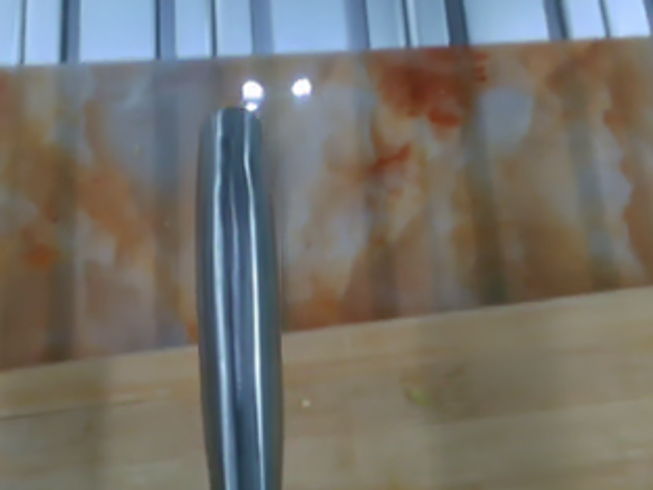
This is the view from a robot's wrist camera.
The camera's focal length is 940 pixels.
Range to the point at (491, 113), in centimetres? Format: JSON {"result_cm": 38.2}
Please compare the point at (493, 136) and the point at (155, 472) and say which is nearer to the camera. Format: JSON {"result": "point at (155, 472)"}
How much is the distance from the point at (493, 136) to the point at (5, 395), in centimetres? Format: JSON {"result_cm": 20.9}
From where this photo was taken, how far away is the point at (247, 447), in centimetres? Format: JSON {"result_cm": 15.0}
